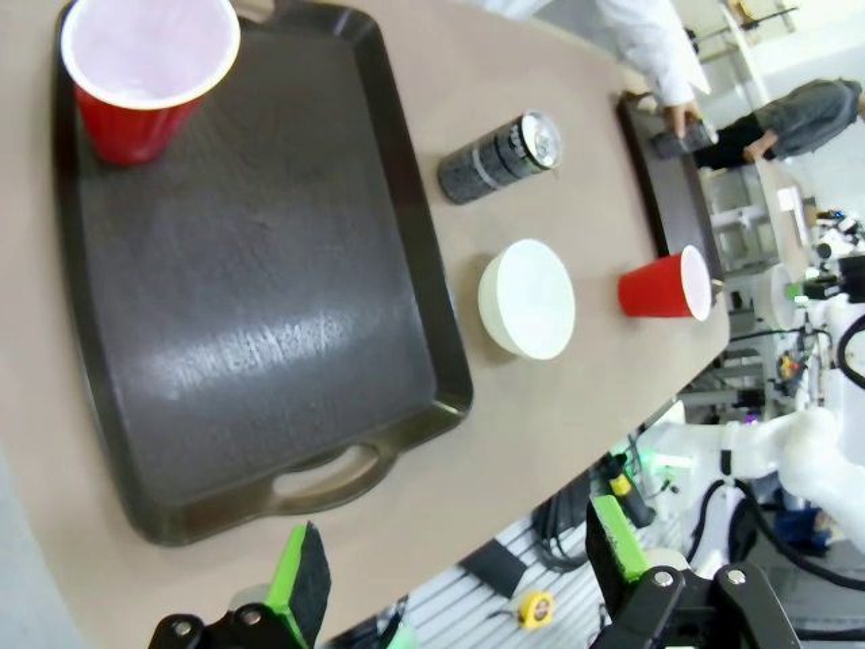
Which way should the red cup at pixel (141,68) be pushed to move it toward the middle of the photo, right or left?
right

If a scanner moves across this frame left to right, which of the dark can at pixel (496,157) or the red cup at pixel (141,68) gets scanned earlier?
the red cup

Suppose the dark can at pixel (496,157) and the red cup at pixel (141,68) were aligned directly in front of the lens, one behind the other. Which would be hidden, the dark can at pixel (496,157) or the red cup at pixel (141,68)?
the dark can

